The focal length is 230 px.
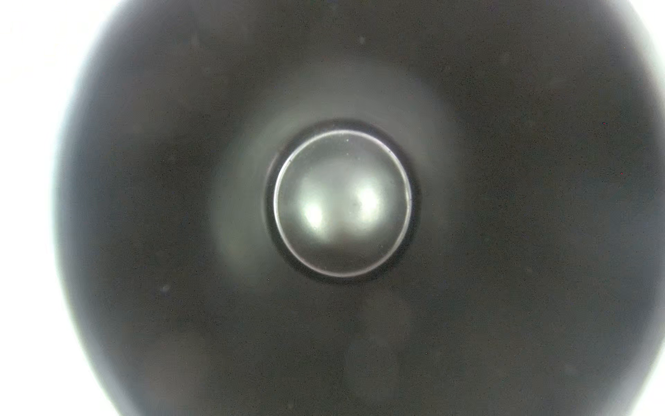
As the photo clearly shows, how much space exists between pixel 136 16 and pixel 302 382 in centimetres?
8.6

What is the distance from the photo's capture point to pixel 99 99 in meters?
0.046

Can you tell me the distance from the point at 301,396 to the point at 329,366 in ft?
0.051

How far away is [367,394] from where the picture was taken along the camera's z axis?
0.204ft

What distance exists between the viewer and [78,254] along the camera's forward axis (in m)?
0.045

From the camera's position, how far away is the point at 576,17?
2.01 inches

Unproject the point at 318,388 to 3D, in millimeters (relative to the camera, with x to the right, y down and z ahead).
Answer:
(-3, 47, 67)

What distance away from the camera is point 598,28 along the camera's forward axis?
52mm

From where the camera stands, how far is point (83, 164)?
0.046 m

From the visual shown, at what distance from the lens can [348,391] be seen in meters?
0.065

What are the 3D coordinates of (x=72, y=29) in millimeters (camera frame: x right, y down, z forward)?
(-50, -34, 46)

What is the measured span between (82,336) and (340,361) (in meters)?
0.065

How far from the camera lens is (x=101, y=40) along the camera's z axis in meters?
0.044

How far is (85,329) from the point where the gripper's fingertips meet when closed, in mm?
74

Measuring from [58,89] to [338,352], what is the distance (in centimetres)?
9.4

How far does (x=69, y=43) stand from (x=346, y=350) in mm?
96

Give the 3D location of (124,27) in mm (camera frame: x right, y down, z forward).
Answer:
(-39, -33, 45)

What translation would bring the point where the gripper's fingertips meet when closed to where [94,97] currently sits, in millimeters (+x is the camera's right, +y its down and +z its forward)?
(-45, -72, -49)

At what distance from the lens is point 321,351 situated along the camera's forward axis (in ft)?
0.245
